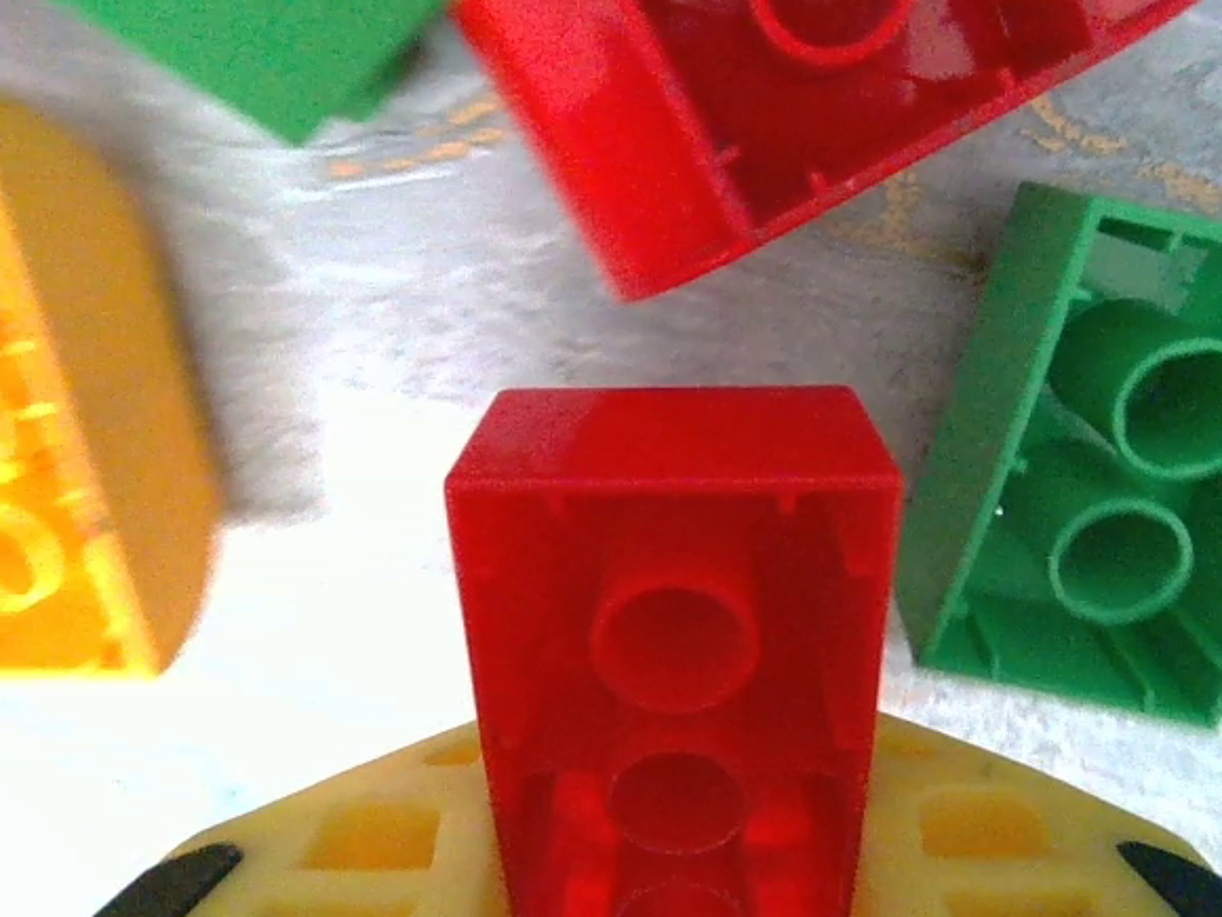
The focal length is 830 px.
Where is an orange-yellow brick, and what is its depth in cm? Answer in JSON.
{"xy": [106, 500], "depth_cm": 8.7}
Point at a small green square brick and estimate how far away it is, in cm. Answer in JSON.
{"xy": [1121, 506], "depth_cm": 7.7}
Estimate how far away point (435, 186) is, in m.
0.093
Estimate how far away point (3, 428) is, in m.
0.086
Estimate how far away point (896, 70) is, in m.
0.069
